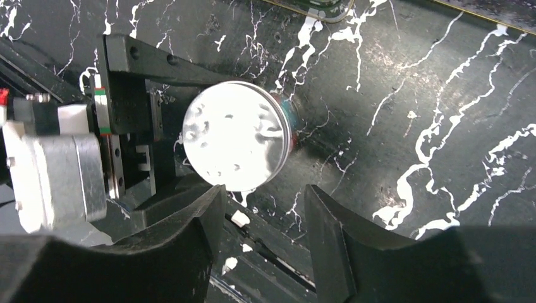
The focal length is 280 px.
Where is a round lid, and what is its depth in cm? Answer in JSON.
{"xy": [235, 125], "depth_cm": 20.1}
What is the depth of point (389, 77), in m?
0.225
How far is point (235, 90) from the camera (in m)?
0.195
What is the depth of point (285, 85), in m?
0.251
